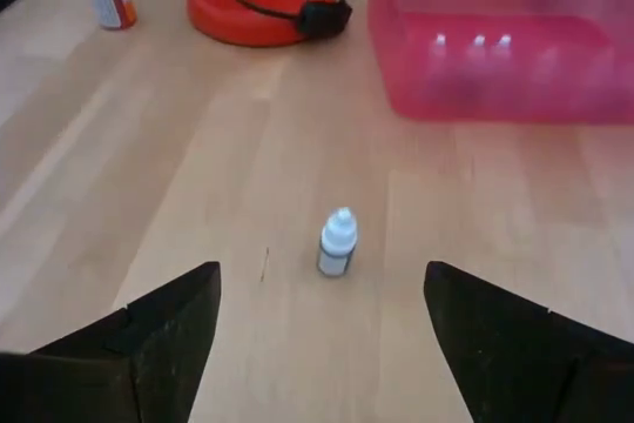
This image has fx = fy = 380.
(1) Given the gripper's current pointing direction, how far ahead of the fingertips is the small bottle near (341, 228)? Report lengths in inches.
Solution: 2.9 in
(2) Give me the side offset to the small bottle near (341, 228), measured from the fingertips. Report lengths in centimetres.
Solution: right 1.4 cm
